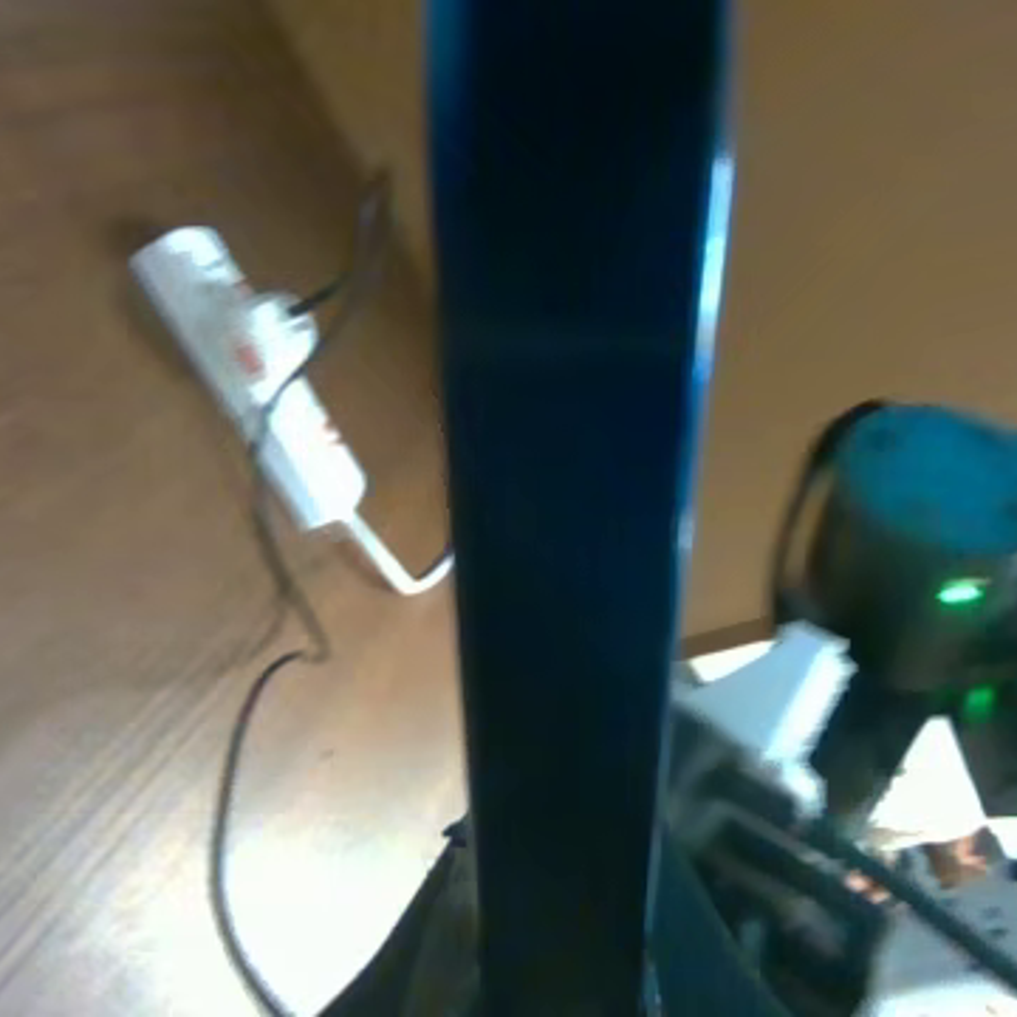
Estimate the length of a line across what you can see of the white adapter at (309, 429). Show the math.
Real size ~ 30.3 cm
Edge pixels: (179, 229), (415, 591)
Apparent size = sqrt((415 - 179)**2 + (591 - 229)**2) = 432 px
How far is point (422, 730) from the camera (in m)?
0.66
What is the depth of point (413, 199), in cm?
95.0
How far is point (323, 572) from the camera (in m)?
0.62
